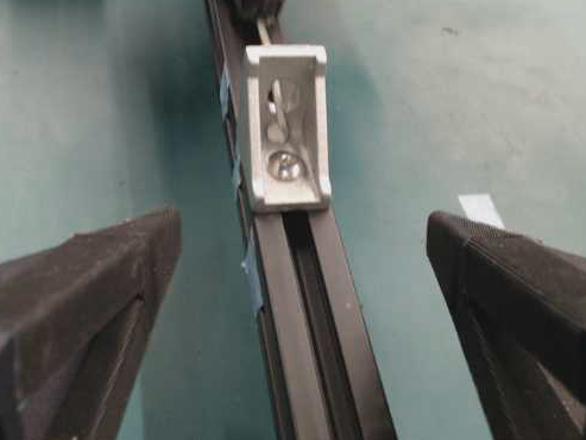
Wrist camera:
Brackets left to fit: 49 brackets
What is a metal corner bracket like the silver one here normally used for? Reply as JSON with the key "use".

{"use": "joining two parts at a right angle"}

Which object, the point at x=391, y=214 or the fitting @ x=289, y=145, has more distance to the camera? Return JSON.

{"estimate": "point at x=391, y=214"}

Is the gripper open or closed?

It is open.

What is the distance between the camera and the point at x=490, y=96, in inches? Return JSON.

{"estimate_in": 10.8}

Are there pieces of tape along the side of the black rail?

Yes, there are pieces of light blue tape along its side.

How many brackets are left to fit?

49 brackets

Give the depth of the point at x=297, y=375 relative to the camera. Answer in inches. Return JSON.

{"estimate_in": 5.9}

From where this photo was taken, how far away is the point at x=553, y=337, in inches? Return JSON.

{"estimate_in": 3.9}

